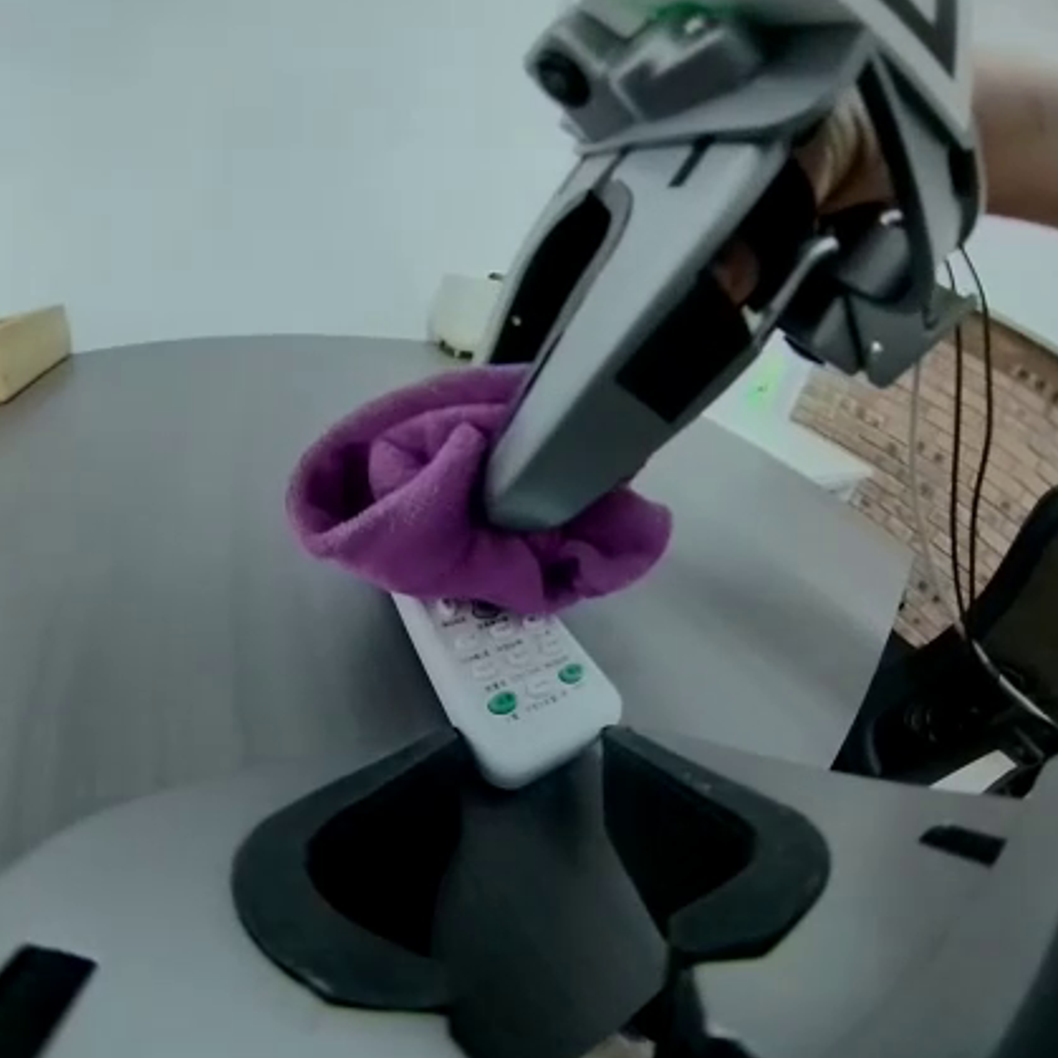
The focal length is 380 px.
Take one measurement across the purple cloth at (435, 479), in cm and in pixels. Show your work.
Physical span: about 9.0 cm
Opposite edges: (362, 407), (564, 605)
Span in pixels = sqrt((564 - 362)^2 + (605 - 407)^2) = 283 px
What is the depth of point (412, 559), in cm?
10.9
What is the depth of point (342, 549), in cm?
10.2
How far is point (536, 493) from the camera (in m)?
0.106
